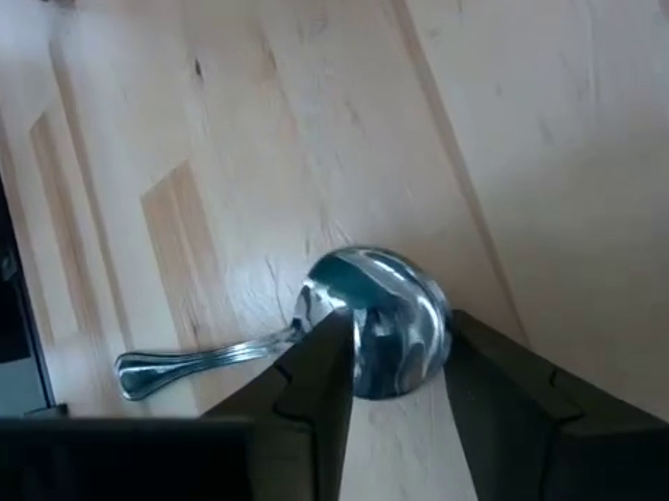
<question>How far away from the fingertips is the shiny metal spoon at column 365, row 280?</question>
<answer>From the end effector fingertips to the shiny metal spoon at column 365, row 280 it is 0.5in.</answer>
